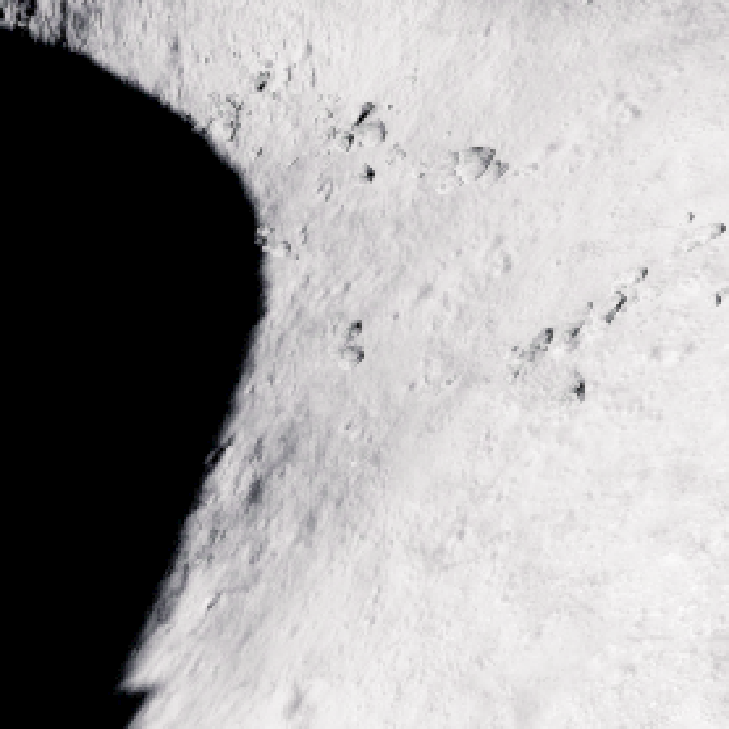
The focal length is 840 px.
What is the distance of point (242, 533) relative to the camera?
2432cm

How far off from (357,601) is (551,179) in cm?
1916

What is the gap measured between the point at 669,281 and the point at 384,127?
26.8m

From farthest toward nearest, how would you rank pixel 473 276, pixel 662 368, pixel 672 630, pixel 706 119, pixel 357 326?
pixel 357 326 > pixel 473 276 > pixel 706 119 > pixel 662 368 > pixel 672 630

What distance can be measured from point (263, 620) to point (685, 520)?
36.9 feet

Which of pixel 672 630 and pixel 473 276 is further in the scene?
pixel 473 276

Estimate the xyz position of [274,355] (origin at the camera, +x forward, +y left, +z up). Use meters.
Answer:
(33.57, 3.40, 0.52)

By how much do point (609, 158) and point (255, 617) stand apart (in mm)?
19226

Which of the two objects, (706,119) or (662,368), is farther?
(706,119)

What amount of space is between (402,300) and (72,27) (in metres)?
39.1

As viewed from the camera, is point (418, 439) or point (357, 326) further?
point (357, 326)

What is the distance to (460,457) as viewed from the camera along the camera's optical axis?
791 inches

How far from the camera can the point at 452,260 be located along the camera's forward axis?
3165cm

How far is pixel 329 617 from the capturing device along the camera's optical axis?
17.7m

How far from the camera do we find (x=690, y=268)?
18.7 metres

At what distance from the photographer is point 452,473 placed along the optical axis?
19.7 meters

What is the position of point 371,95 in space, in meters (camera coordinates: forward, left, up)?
(45.22, -0.45, 15.00)

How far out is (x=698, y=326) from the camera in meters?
16.0

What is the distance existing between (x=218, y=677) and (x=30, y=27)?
174ft

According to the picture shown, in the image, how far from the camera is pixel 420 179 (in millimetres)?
38367

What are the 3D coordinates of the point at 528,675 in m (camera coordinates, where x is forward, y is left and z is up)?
(10.67, -2.06, -3.73)

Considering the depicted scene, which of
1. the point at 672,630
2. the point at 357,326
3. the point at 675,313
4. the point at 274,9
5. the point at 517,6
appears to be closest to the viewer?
the point at 672,630

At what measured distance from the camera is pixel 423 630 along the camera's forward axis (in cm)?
1450
